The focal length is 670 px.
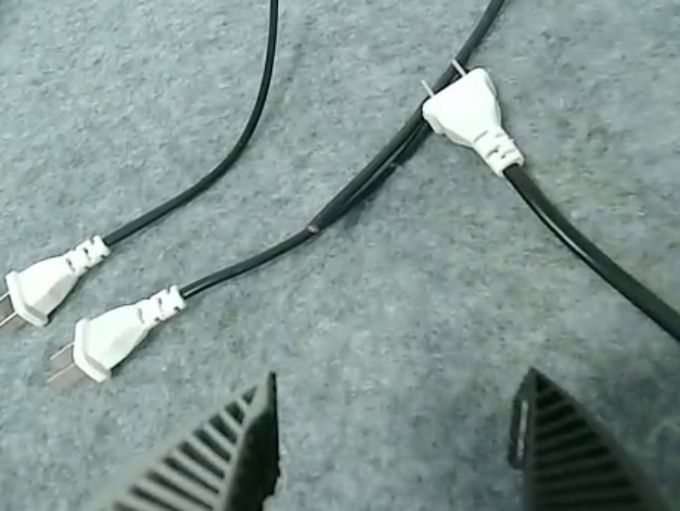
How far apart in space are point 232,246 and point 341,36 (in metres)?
0.10

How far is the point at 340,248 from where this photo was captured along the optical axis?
22.1cm

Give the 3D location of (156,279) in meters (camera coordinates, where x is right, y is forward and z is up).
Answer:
(-0.066, 0.242, -0.009)

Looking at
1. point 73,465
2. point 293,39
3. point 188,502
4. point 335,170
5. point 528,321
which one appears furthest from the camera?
point 293,39

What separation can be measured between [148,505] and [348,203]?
0.15 metres

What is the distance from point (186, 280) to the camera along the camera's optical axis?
23.7 centimetres

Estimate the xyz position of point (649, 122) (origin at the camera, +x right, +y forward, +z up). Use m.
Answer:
(0.095, 0.207, 0.040)

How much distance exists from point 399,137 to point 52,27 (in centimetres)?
22.8

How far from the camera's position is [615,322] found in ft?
0.58

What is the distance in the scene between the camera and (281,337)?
0.691 ft

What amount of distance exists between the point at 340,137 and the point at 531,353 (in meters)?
0.11

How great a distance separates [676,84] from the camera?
0.693 ft

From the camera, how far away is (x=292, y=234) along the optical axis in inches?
9.13

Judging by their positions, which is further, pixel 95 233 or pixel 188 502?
pixel 95 233

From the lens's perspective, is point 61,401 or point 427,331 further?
point 61,401

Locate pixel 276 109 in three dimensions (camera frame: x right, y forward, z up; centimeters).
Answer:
(-2.5, 26.8, 5.8)

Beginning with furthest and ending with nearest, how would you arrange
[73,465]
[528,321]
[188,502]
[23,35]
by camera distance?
[23,35]
[73,465]
[528,321]
[188,502]

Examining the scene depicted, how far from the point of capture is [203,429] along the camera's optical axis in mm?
105

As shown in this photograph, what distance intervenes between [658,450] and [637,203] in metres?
0.07

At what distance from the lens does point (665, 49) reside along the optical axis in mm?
220

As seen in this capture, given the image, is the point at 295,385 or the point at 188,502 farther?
the point at 295,385

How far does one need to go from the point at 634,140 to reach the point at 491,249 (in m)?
0.06

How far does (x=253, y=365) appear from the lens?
0.21m
